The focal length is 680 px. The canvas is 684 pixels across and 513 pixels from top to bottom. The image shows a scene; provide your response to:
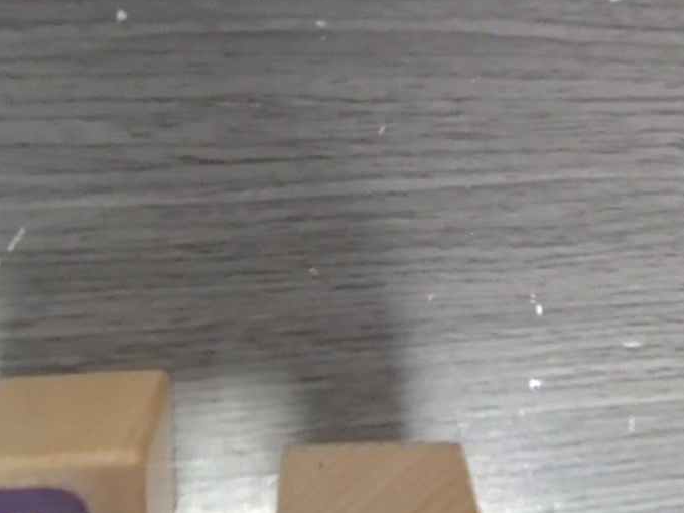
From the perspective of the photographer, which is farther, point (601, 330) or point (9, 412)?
point (601, 330)

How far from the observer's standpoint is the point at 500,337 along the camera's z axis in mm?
132

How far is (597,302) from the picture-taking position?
0.133m

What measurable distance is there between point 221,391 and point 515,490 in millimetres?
62

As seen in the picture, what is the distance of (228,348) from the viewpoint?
0.410 ft

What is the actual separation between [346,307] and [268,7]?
2.05 inches

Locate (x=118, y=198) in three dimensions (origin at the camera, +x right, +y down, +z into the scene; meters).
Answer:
(-0.038, -0.010, 0.117)

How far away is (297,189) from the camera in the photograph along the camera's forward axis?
0.397 ft

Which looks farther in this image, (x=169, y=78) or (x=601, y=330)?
(x=601, y=330)

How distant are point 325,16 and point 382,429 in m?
0.073

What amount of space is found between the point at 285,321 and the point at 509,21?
6.5 cm

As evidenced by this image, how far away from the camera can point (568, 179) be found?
0.127 m

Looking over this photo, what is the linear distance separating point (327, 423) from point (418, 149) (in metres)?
0.051

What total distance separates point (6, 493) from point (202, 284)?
42 millimetres

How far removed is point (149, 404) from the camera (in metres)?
0.110

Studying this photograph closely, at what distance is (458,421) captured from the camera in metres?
0.134

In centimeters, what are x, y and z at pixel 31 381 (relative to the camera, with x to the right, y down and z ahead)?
(-5.3, 2.0, 11.9)

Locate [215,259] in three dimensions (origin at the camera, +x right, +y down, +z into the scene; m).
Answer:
(-0.022, 0.000, 0.121)

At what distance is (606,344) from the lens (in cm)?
13.5

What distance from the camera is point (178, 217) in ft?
0.391
